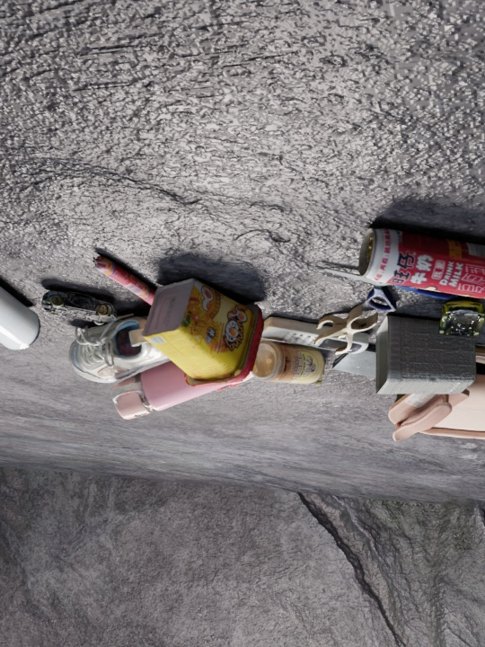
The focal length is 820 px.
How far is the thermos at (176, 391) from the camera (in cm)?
121.9
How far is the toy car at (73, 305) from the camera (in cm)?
113.5
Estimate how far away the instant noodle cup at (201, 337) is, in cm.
105.8
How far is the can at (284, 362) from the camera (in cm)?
119.8
